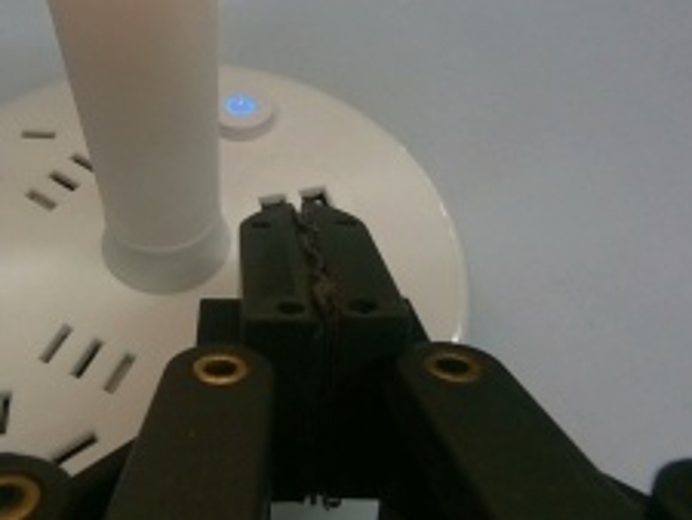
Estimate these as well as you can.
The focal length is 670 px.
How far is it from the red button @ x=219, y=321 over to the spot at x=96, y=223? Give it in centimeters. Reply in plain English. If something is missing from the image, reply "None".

None

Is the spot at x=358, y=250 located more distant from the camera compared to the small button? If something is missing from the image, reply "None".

Nope.

